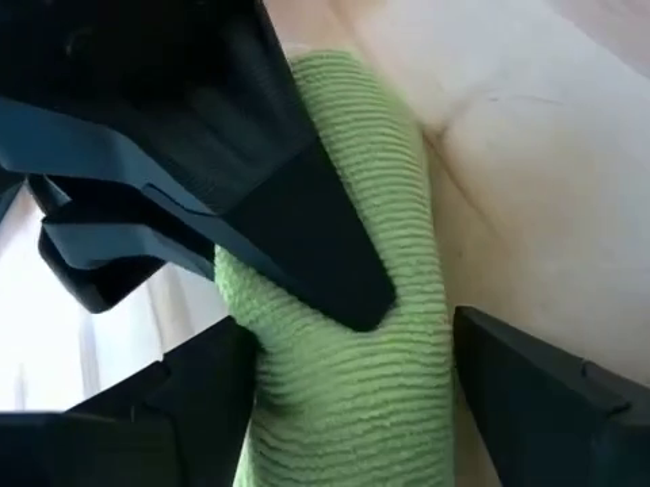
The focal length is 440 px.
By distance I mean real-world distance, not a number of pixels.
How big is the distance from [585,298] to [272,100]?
78 millimetres

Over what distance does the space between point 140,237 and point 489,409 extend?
9.0 centimetres

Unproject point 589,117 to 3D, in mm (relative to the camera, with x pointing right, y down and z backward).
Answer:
(61, -29, -102)

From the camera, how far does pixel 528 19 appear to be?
0.379 feet

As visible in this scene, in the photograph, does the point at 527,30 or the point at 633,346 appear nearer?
the point at 633,346

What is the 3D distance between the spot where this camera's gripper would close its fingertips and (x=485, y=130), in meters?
0.062

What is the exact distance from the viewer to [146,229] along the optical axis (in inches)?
4.20

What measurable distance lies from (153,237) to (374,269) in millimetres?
57

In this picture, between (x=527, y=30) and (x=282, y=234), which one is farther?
(x=527, y=30)

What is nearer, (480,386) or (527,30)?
(480,386)

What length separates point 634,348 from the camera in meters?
0.089

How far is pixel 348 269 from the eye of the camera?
0.084 metres

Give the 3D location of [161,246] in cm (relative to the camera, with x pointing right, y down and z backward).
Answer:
(-4.1, 0.1, -10.9)

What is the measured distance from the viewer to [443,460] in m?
0.089

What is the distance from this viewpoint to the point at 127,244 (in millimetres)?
113

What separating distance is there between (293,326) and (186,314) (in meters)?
0.112

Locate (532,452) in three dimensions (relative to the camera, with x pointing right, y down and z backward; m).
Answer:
(0.035, 0.035, -0.074)

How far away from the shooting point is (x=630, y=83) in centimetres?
9.8

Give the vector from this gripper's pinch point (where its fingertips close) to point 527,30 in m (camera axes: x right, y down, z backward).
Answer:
(0.045, -0.076, -0.006)

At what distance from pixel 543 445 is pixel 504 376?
0.014m

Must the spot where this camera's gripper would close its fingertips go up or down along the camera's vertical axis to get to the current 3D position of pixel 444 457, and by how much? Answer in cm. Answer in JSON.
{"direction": "down", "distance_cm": 2.4}

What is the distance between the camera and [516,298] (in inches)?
4.11

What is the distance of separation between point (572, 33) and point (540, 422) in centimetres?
9.2

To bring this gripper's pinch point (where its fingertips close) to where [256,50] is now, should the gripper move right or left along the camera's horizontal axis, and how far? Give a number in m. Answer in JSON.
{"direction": "left", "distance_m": 0.021}

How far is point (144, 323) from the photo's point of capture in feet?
0.675
